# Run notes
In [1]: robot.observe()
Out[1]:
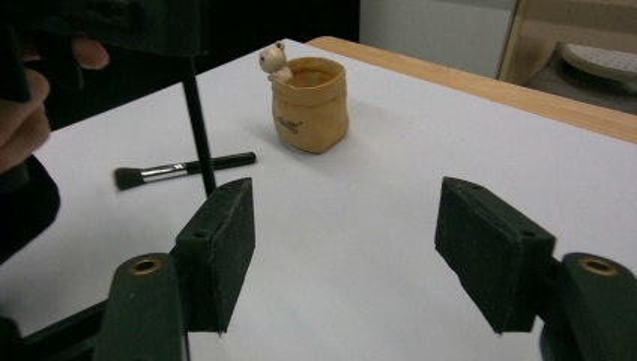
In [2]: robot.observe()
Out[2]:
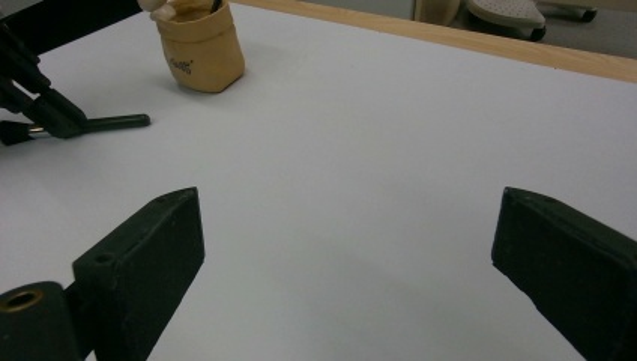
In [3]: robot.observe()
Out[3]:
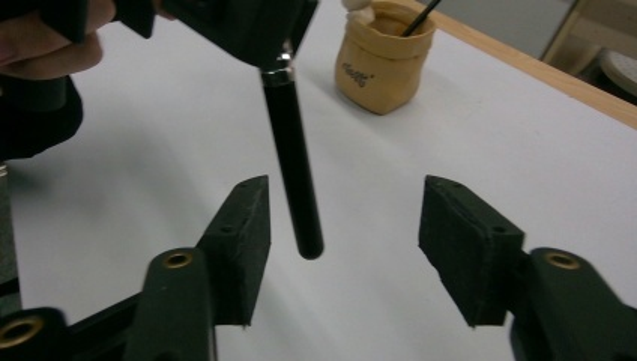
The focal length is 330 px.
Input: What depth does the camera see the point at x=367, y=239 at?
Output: approx. 22.2 centimeters
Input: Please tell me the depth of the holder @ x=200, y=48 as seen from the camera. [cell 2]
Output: approx. 31.7 centimeters
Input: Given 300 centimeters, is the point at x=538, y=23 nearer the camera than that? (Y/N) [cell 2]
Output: Y
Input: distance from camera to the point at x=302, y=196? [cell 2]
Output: approx. 24.4 centimeters
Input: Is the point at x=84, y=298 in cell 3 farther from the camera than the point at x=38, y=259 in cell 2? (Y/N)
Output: N
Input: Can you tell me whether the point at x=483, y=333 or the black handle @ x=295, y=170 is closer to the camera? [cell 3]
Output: the black handle @ x=295, y=170
